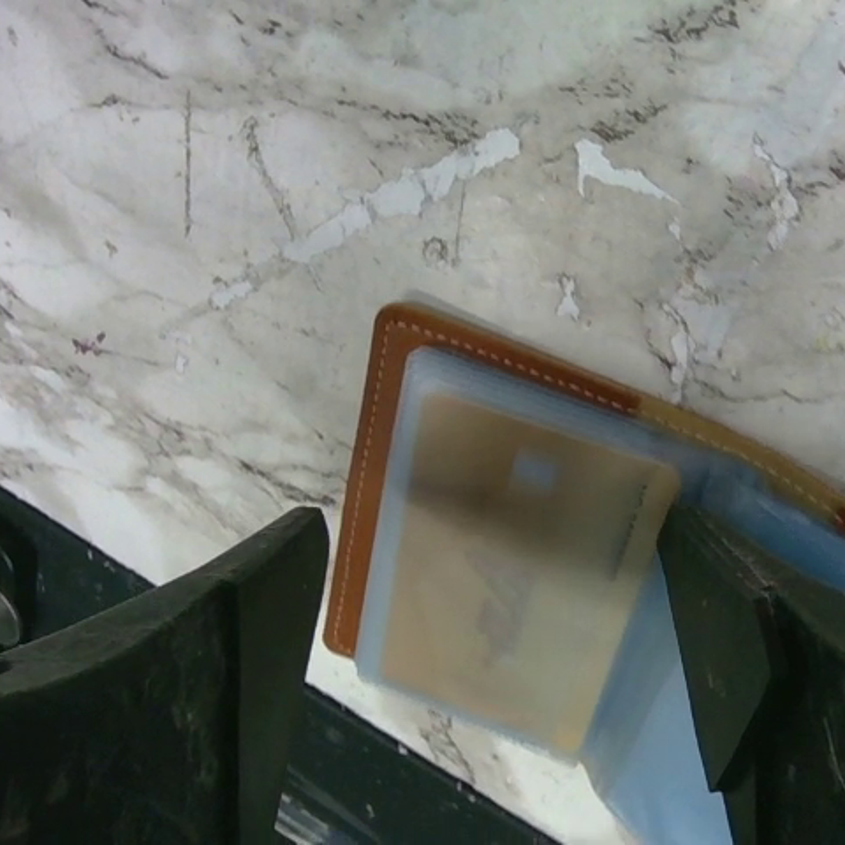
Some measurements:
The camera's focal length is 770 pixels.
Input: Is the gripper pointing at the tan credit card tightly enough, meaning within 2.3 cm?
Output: yes
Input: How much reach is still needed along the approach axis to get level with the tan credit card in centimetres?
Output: approximately 0.8 cm
